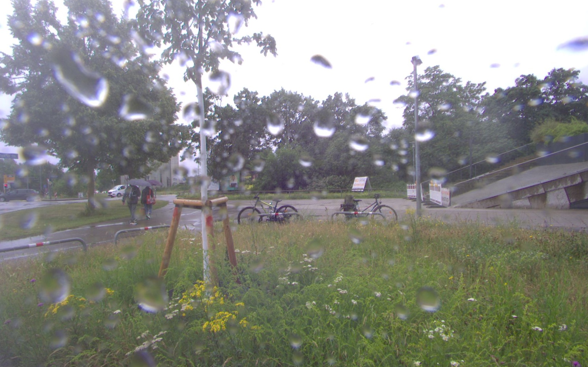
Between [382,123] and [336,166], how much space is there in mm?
10840

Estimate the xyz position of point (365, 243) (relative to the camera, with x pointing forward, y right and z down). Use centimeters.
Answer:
(642, 139, 112)

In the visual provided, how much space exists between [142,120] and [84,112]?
9.54 ft

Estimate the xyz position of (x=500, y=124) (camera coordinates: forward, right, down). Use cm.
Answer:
(3551, 2205, -609)

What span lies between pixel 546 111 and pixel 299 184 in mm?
28395

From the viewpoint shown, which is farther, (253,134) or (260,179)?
(253,134)

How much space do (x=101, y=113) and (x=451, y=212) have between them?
17237 millimetres

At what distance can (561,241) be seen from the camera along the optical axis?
527cm

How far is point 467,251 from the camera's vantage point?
15.4ft

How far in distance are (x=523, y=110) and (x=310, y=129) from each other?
2942 centimetres

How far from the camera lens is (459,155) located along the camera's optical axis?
39.1 metres

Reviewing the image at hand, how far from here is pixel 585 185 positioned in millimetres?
12610

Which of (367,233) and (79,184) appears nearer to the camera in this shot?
(367,233)

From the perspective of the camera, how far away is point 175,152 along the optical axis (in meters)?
29.6

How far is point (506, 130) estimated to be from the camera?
35152 mm

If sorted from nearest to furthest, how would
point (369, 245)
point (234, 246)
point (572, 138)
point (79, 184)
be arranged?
point (369, 245), point (234, 246), point (572, 138), point (79, 184)

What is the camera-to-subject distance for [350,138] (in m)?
44.6

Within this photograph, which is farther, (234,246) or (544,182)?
(544,182)

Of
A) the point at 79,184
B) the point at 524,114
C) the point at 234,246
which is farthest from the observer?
the point at 79,184

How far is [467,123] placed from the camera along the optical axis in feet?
124

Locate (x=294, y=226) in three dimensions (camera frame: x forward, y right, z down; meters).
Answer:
(8.60, 0.02, 1.08)

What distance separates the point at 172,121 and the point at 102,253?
2227 centimetres

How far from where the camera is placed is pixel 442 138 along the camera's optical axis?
38.9 metres
